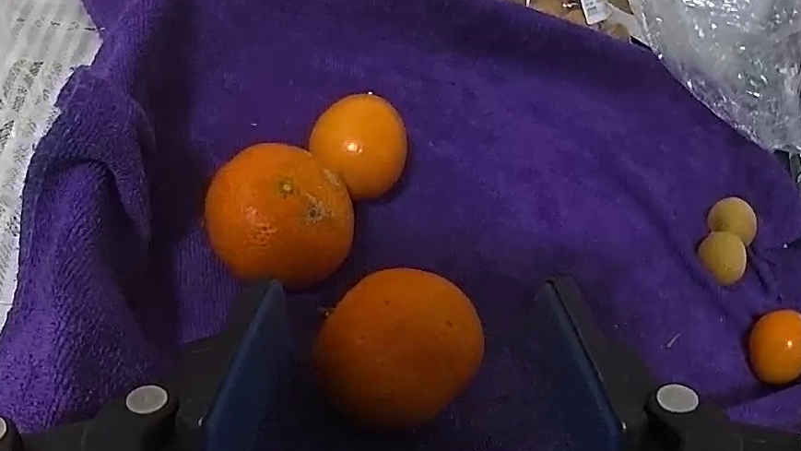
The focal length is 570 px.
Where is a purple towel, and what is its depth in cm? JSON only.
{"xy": [560, 150], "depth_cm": 26.0}
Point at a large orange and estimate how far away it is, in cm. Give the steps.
Pixel: (356, 138)
Opposite edges: (330, 106), (398, 178)
Span in the image = √((398 − 330)² + (178 − 106)²) = 99 px
Physical span ≈ 3.1 cm
Distance = focal length × physical span ÷ span in the image = 570 × 3.1 ÷ 99 = 17.8 cm
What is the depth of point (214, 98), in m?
0.20
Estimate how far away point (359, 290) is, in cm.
13.0
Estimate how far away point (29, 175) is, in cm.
11.3
